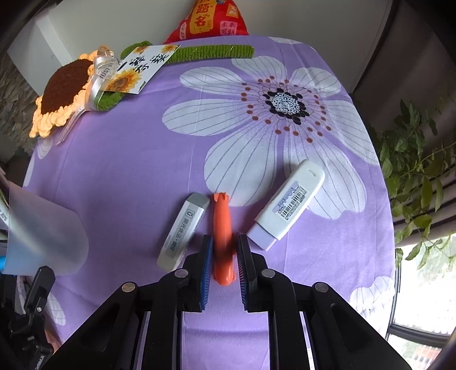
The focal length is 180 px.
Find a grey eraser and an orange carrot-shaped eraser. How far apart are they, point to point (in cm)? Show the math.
Grey eraser: at (183, 230), depth ≈ 12.2 cm
Orange carrot-shaped eraser: at (221, 216), depth ≈ 12.7 cm
Offset across the image ≈ 2.8 cm
Depth offset = 12.7 - 12.2 = 0.5 cm
Distance = sqrt(offset across the image^2 + depth offset^2) = sqrt(2.8^2 + 0.5^2) = 2.8 cm
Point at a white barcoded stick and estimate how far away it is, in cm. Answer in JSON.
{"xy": [288, 206], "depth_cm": 11.8}
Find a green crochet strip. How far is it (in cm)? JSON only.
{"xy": [211, 51], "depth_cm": 18.7}
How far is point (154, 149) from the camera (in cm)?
15.6
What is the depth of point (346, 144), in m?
0.15
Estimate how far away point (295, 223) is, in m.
0.13
